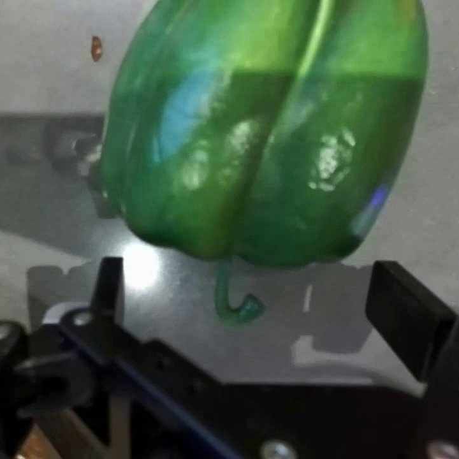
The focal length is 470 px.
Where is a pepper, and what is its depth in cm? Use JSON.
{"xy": [265, 140], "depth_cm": 10.7}
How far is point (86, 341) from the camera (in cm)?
10.7
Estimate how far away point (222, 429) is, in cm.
7.3
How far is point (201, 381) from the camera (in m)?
0.087
